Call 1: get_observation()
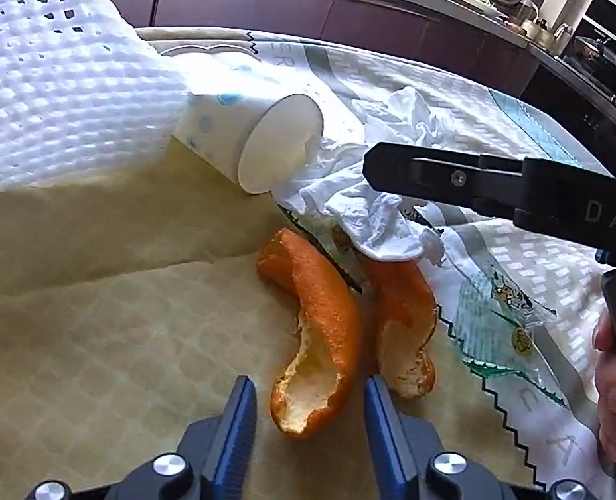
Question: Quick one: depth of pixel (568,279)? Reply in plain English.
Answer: Along the camera's viewing axis, pixel (568,279) is 24.0 centimeters out.

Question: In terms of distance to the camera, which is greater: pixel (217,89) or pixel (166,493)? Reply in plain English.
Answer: In this photo, of pixel (217,89) and pixel (166,493), the more distant one is pixel (217,89).

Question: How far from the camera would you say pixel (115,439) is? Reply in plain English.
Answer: Measured from the camera, pixel (115,439) is 9.6 centimeters away.

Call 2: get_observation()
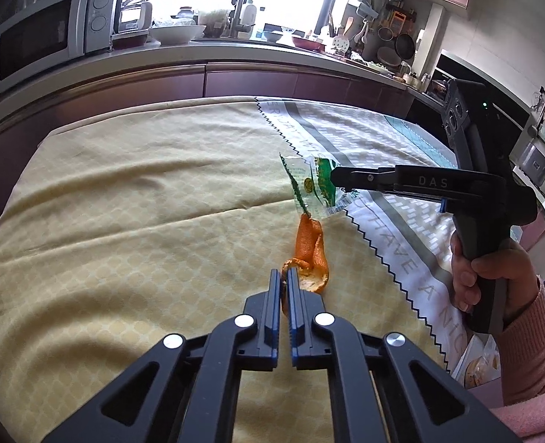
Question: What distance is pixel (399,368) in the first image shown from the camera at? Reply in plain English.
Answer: The range from the camera to pixel (399,368) in the first image shown is 13.8 centimeters.

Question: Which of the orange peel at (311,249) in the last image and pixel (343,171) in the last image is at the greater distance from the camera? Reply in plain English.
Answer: Of the orange peel at (311,249) in the last image and pixel (343,171) in the last image, the one farther from the camera is pixel (343,171) in the last image.

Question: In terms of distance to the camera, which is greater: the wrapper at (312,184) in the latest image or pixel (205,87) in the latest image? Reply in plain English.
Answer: For the wrapper at (312,184) in the latest image versus pixel (205,87) in the latest image, the deeper object is pixel (205,87) in the latest image.

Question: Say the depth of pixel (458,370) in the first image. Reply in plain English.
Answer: The camera sees pixel (458,370) in the first image at a depth of 15.6 centimeters.

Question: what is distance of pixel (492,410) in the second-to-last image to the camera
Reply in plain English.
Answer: The camera sees pixel (492,410) in the second-to-last image at a depth of 14.7 centimeters.

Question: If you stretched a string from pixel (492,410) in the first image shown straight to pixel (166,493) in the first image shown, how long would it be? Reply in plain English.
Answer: Pixel (492,410) in the first image shown and pixel (166,493) in the first image shown are 13.4 centimeters apart.

